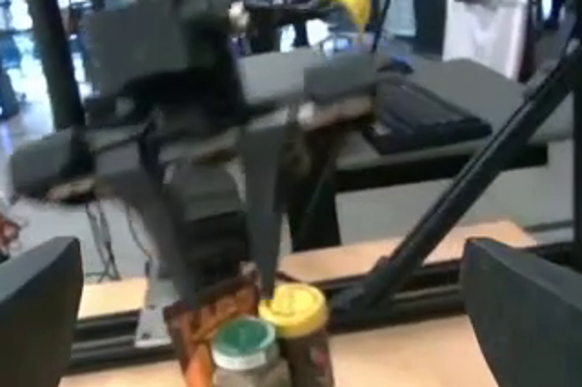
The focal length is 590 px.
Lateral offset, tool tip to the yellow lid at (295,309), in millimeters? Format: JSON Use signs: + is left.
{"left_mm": -41}
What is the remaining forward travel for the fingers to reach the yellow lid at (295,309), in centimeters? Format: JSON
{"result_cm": 26.0}
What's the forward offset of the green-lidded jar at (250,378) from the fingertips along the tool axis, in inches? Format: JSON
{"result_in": 8.5}
